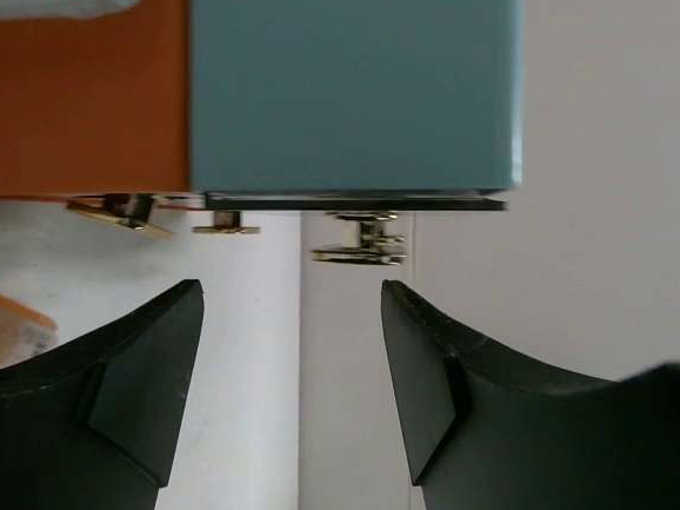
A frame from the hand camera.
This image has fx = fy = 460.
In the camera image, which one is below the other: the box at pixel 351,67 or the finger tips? The finger tips.
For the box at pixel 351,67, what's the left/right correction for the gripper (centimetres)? Right 1.5 centimetres.
